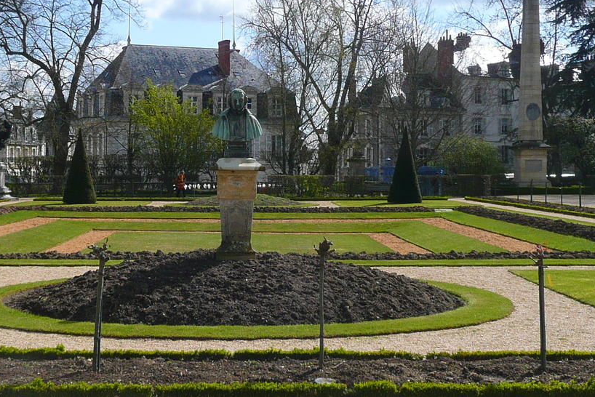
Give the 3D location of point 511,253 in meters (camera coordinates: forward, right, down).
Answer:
(17.82, 4.74, 1.19)

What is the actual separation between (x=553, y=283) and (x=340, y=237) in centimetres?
917

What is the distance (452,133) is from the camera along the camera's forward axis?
60226 mm

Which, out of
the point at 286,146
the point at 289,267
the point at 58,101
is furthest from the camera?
the point at 286,146

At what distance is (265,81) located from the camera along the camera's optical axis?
57155mm

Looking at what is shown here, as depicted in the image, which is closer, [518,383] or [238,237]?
[518,383]

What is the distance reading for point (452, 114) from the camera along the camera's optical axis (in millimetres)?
51814

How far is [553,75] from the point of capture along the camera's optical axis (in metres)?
51.6

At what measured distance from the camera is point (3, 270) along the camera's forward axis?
49.9 feet

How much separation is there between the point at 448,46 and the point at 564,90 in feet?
26.1

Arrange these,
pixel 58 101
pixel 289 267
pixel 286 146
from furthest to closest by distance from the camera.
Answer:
pixel 286 146 > pixel 58 101 > pixel 289 267

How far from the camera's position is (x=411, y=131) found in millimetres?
48306

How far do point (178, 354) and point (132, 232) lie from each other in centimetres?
1520

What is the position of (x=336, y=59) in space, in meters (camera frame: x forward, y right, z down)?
(46.02, 2.30, -8.29)

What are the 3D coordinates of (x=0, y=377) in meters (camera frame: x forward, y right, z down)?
(7.20, -2.78, 1.67)

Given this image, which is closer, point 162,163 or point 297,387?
point 297,387

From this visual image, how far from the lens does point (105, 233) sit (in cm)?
2344

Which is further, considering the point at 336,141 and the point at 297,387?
the point at 336,141

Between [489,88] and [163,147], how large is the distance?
111ft

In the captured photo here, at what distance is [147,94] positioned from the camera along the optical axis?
47805mm

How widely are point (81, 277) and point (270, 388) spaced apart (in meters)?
5.55

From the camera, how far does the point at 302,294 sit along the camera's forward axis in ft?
35.6

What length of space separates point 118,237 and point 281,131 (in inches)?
1545
